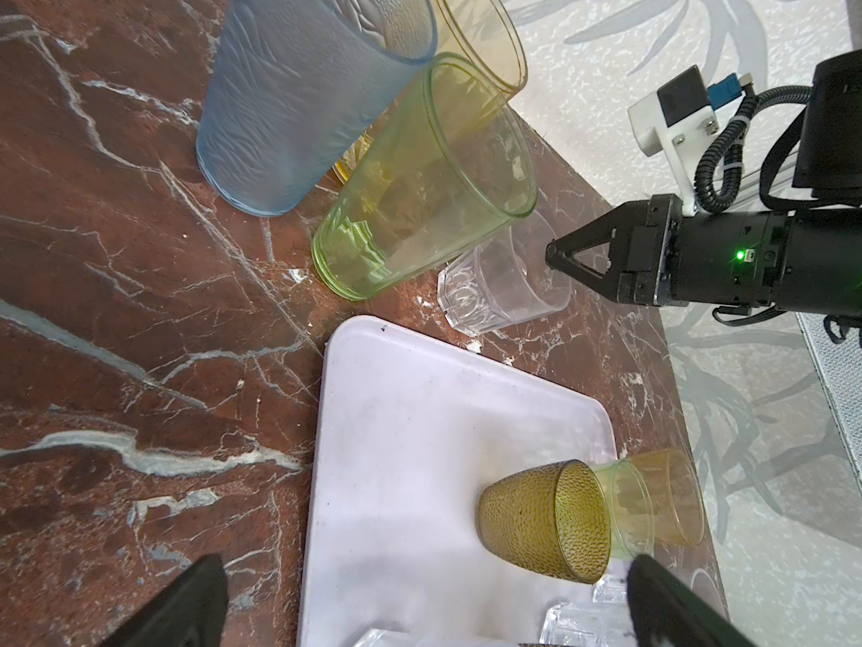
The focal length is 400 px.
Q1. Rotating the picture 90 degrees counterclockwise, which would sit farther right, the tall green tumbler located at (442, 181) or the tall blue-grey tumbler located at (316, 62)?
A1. The tall green tumbler

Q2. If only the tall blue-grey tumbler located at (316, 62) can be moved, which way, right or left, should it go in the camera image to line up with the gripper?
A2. Right

